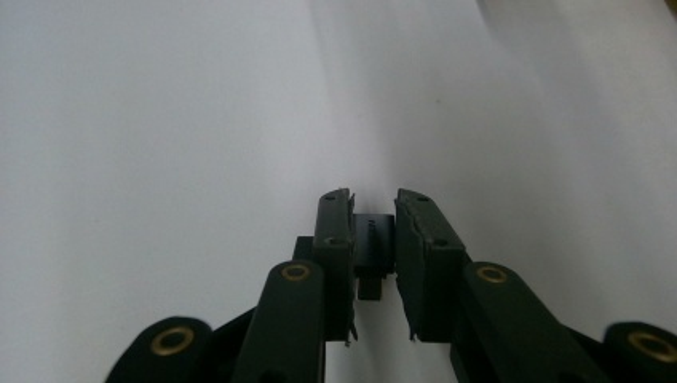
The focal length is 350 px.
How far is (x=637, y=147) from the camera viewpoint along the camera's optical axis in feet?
0.40

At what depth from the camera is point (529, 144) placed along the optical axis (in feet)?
0.41

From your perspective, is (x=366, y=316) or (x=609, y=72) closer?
(x=366, y=316)

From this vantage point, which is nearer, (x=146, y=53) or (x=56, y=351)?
(x=56, y=351)

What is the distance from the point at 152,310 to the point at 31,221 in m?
0.06

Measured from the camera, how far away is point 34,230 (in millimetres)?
121

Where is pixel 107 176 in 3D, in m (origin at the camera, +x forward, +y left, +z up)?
(0.125, 0.083, 0.005)

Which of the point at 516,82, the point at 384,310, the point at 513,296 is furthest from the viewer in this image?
the point at 516,82

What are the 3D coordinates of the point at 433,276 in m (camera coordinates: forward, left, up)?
(0.070, -0.019, -0.017)

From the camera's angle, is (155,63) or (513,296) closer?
(513,296)

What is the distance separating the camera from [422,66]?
5.19 inches

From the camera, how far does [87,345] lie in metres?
0.11

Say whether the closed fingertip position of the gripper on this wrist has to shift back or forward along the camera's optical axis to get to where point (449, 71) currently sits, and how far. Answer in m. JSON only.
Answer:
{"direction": "forward", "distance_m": 0.019}

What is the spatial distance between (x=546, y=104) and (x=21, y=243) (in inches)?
7.63

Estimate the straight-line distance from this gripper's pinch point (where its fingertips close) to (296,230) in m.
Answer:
0.03

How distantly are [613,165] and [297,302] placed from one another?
0.12 metres

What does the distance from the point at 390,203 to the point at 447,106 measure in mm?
43

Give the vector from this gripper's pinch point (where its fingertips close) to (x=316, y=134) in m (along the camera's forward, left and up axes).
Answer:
(0.014, 0.016, 0.027)

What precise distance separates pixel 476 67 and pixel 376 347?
0.11 metres

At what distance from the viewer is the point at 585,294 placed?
0.368ft

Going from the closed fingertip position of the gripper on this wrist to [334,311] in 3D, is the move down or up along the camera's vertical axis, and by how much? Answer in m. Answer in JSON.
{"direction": "down", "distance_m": 0.019}

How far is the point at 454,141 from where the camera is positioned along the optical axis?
125 mm

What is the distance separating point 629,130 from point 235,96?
145 millimetres

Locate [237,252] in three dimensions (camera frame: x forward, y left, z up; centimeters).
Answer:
(11.8, 3.4, -2.1)

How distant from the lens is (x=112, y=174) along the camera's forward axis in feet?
0.41

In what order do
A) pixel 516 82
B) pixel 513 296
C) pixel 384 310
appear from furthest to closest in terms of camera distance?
pixel 516 82 > pixel 384 310 > pixel 513 296

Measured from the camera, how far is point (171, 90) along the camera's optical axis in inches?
5.19
